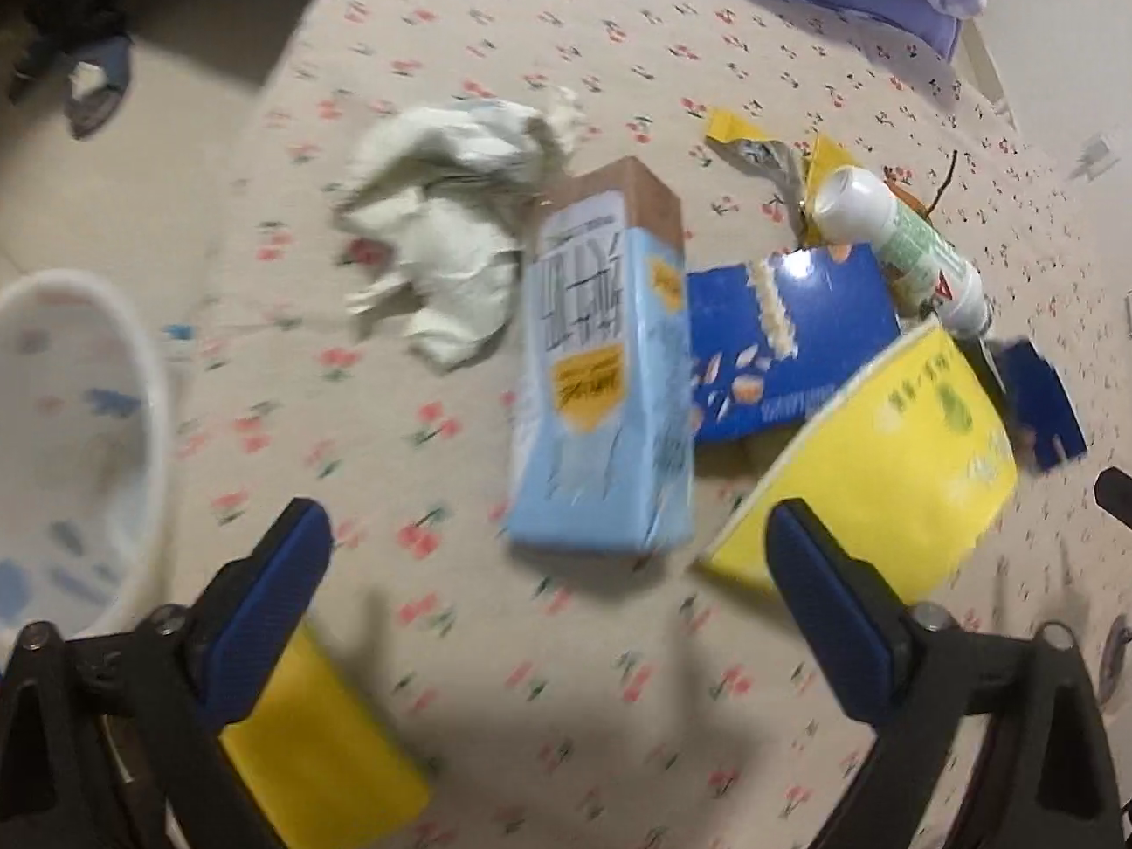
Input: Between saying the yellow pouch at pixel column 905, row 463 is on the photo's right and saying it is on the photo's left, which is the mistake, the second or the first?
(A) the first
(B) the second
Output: B
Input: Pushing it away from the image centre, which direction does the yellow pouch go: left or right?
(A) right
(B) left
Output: A
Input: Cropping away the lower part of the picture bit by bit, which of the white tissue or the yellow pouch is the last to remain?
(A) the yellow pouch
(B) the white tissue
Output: B
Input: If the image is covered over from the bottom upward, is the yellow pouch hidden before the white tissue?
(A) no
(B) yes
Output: B
